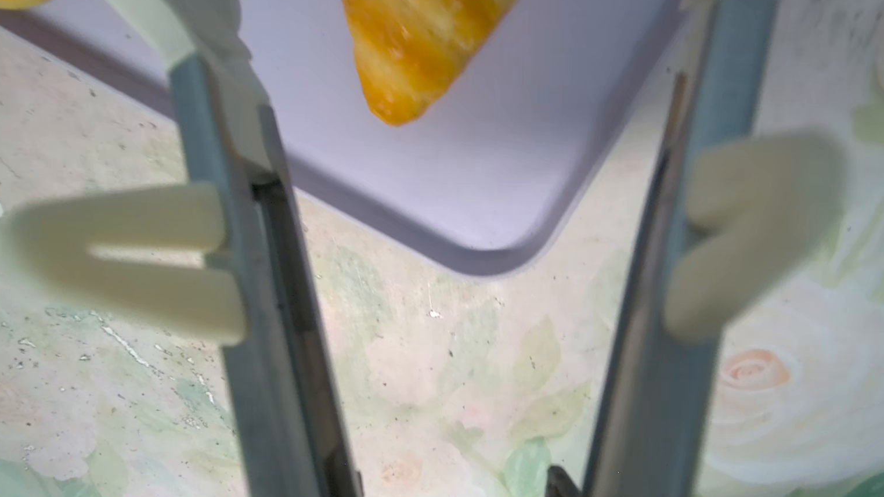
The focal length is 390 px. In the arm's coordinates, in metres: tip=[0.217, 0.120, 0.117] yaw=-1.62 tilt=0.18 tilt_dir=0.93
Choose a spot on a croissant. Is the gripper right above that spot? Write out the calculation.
Croissant: pixel (436, 1)
Going straight down, the gripper lands at: (476, 291)
Error right in the image ≈ -0.011 m
Error up in the image ≈ 0.108 m
Image right, in the arm's axes = (cos(yaw), sin(yaw)) = (cos(-1.62), sin(-1.62)) = (-0.049, -0.999)
Image up, in the arm's axes = (-sin(yaw), cos(yaw)) = (0.999, -0.049)
Move = error right × image right + error up × image up = -0.011 × (-0.049, -0.999) + 0.108 × (0.999, -0.049) = (0.108, 0.006) m
Goal = tip + move = (0.217, 0.120) + (0.108, 0.006) = (0.325, 0.126) m
Length of the move = √(0.108² + 0.006²) = 0.108 m
Lined up (within 0.02 m)? 0.108 ≥ 0.02, so no
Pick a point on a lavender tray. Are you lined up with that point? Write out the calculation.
Lavender tray: pixel (454, 188)
Going straight down, the gripper lands at: (476, 291)
Error right in the image ≈ -0.010 m
Error up in the image ≈ 0.049 m
Image right, in the arm's axes = (cos(yaw), sin(yaw)) = (cos(-1.62), sin(-1.62)) = (-0.049, -0.999)
Image up, in the arm's axes = (-sin(yaw), cos(yaw)) = (0.999, -0.049)
Move = error right × image right + error up × image up = -0.010 × (-0.049, -0.999) + 0.049 × (0.999, -0.049) = (0.049, 0.008) m
Goal = tip + move = (0.217, 0.120) + (0.049, 0.008) = (0.266, 0.128) m
Length of the move = √(0.049² + 0.008²) = 0.050 m
Lined up (within 0.02 m)? 0.050 ≥ 0.02, so no
